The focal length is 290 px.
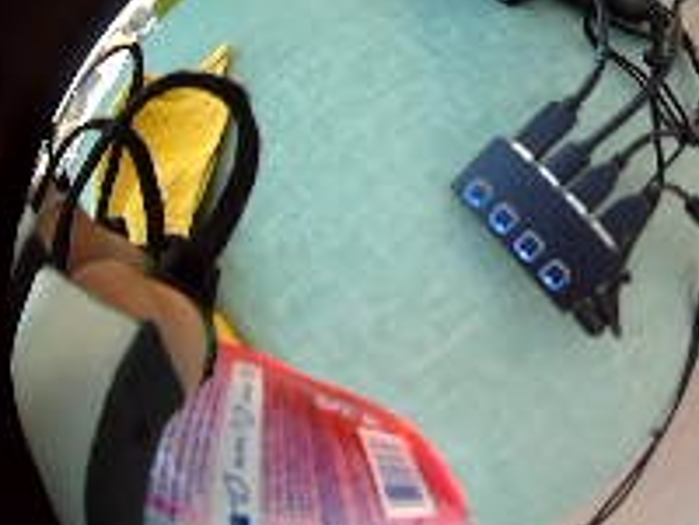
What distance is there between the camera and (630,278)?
11.1cm

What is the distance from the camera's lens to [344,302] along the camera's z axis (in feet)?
0.543

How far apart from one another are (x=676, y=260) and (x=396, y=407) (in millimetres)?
233

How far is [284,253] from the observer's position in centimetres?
17.6

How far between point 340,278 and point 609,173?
0.150 m

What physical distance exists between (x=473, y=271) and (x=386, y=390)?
87mm

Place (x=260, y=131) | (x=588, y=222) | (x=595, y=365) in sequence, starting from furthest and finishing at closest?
(x=260, y=131), (x=595, y=365), (x=588, y=222)

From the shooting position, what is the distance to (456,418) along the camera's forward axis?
14.9 centimetres

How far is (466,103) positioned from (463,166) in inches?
1.75

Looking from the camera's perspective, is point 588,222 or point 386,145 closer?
point 588,222

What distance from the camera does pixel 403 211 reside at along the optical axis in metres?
0.159

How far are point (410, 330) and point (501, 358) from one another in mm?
57

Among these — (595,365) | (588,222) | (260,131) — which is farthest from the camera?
(260,131)

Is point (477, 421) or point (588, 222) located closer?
point (588, 222)

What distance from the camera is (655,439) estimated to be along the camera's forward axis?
0.340ft

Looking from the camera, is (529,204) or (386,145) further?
(386,145)

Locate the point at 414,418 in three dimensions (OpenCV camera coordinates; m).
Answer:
(0.034, 0.095, 0.155)

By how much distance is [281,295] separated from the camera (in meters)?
0.176

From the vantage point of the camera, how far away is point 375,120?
6.52 inches

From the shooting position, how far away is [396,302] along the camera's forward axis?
6.23 inches

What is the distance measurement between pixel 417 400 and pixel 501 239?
0.346 feet

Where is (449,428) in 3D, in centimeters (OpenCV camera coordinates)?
(5.5, 10.3, 15.0)

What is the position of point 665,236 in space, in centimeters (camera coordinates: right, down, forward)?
(21.4, -3.0, 11.2)
